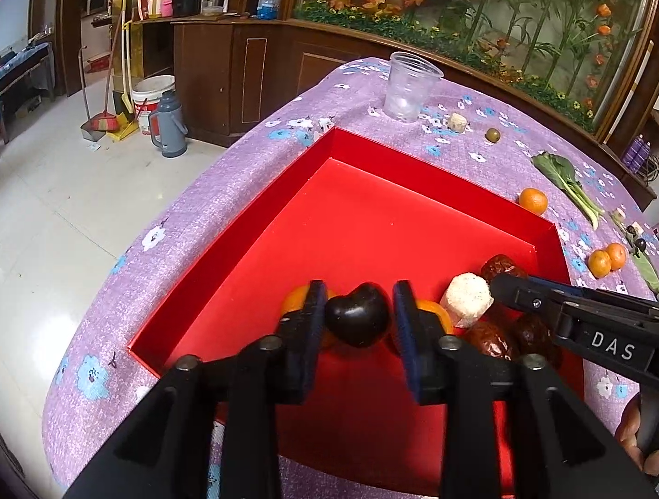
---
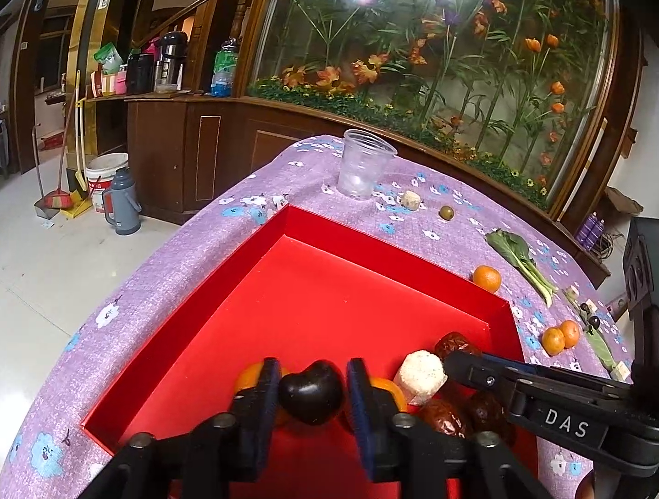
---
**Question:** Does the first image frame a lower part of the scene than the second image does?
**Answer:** Yes

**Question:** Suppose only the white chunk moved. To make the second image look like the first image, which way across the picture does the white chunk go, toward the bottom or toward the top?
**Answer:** Toward the top

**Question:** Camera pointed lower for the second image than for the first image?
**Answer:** No

